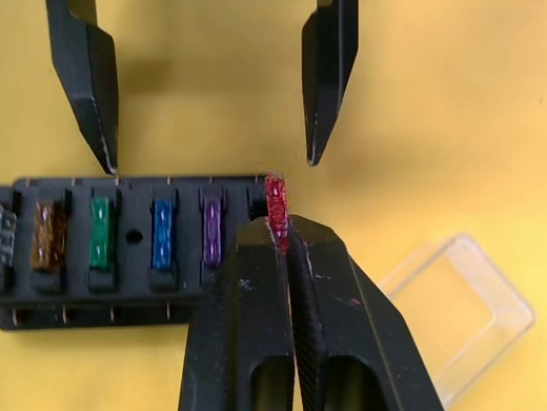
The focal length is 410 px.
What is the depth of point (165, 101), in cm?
16.2
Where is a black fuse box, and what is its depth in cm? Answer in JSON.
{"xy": [105, 284], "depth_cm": 11.3}
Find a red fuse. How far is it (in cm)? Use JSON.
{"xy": [276, 189], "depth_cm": 10.2}
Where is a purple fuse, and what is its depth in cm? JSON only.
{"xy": [213, 204], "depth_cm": 12.2}
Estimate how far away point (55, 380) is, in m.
0.129
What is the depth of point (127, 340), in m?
0.136
